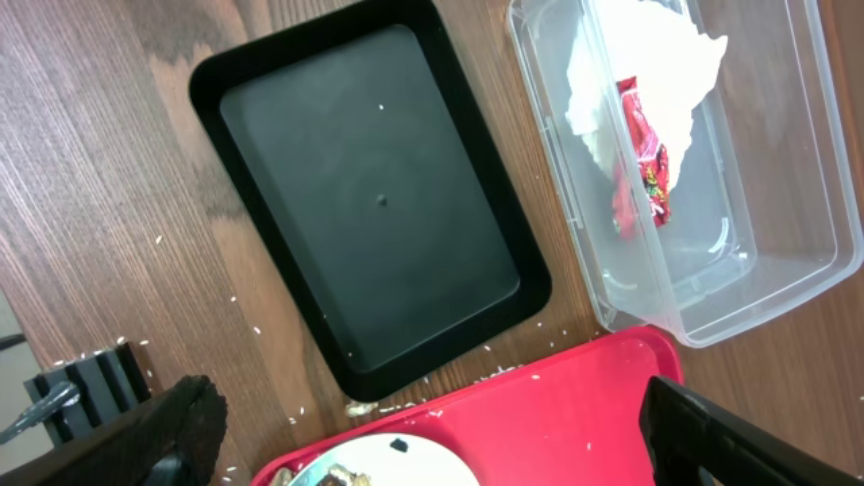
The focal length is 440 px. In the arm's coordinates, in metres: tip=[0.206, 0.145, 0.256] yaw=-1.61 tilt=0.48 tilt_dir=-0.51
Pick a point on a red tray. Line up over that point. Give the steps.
Red tray: at (537, 425)
Where the gripper would land: (355, 273)
Error right in the picture ≈ 0.165 m
Error up in the picture ≈ -0.143 m
Picture right, in the arm's axes = (cos(yaw), sin(yaw)) = (cos(-1.61), sin(-1.61)) = (-0.039, -0.999)
Picture up, in the arm's axes = (-sin(yaw), cos(yaw)) = (0.999, -0.039)
Move = error right × picture right + error up × picture up = 0.165 × (-0.039, -0.999) + (-0.143) × (0.999, -0.039) = (-0.149, -0.159) m
New position = tip + move = (0.206, 0.145) + (-0.149, -0.159) = (0.057, -0.014) m
Distance to move = √((-0.149)² + (-0.159)²) = 0.218 m
Lined up to begin with (within 0.02 m)? 0.218 ≥ 0.02, so no
